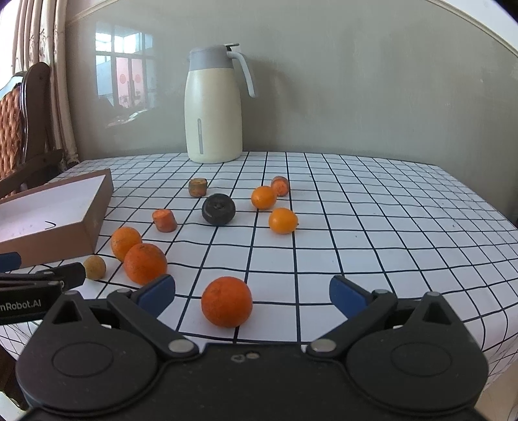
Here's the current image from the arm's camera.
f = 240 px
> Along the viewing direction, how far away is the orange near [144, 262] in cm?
19.7 centimeters.
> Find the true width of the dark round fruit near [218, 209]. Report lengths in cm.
4.1 centimeters.
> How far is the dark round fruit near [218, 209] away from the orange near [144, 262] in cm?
12.4 centimeters.
